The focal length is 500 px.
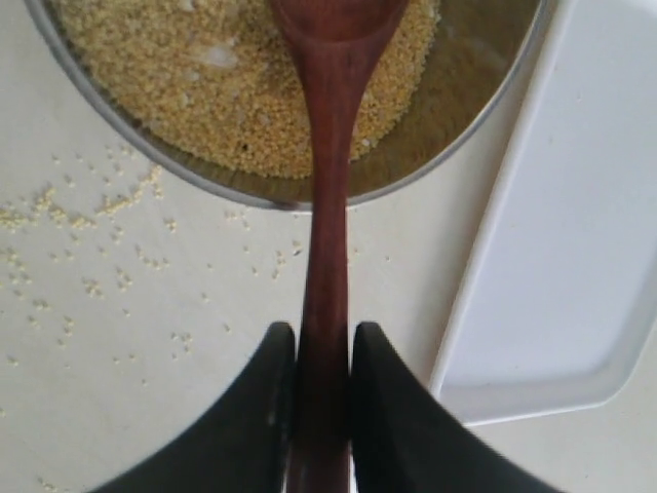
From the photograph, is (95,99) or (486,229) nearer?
(95,99)

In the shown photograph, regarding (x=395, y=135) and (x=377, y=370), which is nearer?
(x=377, y=370)

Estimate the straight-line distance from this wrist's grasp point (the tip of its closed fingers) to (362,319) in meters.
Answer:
0.131

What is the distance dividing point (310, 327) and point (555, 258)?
0.242 meters

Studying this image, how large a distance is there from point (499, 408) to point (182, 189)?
0.801ft

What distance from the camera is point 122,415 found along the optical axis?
0.676 feet

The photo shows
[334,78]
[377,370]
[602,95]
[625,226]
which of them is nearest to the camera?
[377,370]

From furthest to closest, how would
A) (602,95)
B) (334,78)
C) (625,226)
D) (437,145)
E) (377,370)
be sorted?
1. (625,226)
2. (602,95)
3. (437,145)
4. (334,78)
5. (377,370)

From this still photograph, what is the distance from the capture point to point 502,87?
0.501 ft

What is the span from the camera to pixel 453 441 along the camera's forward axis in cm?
7.2

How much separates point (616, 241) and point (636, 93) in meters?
0.093

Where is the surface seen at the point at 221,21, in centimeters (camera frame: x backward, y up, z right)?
(-13.1, 5.2, -2.7)

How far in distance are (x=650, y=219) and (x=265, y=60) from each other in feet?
0.987

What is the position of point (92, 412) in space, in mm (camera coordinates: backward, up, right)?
(-200, -73, -91)

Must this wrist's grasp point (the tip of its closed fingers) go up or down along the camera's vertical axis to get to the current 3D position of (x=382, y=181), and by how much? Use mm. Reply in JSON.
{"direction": "up", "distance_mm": 45}

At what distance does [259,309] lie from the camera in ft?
0.718

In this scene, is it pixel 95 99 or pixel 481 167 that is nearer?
pixel 95 99

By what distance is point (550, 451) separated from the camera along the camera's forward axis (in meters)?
0.378

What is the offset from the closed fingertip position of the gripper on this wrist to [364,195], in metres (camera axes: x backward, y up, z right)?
(-0.023, 0.040, 0.012)

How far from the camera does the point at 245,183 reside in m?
0.133

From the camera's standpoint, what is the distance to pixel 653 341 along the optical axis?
0.395 meters

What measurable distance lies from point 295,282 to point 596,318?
0.769 feet

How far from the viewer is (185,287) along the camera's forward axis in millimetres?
200

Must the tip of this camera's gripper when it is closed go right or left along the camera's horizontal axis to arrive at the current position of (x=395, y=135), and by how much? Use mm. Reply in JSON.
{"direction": "right", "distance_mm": 23}

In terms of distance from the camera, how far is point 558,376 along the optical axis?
0.348 meters

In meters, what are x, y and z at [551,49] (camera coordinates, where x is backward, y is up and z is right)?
(-0.236, 0.081, 0.104)
